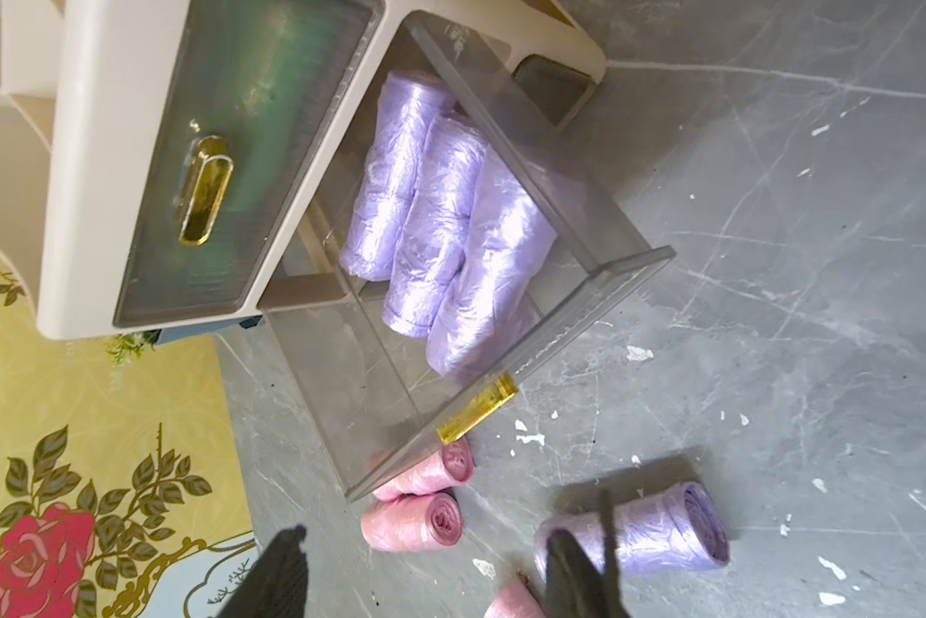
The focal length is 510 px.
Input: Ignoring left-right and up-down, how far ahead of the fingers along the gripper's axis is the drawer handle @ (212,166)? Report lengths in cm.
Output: 13.4 cm.
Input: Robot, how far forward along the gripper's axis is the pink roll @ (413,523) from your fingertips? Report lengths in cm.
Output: 20.7 cm.
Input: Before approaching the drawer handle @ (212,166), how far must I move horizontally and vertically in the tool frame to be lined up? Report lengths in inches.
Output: Left by 3.1 in and up by 1.2 in.
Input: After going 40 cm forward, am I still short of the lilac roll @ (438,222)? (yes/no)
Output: No.
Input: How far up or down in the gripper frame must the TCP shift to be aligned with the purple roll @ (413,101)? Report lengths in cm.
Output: Up by 4.8 cm.
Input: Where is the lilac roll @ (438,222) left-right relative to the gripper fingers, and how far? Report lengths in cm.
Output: Right by 1.2 cm.
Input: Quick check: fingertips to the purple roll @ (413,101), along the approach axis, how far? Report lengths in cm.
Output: 17.9 cm.
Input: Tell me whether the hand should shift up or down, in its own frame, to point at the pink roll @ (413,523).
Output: Down.
